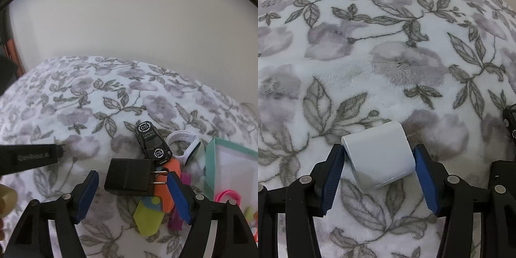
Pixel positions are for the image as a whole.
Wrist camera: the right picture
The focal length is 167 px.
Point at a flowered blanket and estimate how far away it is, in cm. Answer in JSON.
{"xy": [351, 41], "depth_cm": 15.8}
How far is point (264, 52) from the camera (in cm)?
14.7
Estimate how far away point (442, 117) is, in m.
0.14
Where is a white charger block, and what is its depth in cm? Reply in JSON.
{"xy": [378, 155], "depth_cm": 10.6}
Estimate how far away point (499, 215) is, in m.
0.04
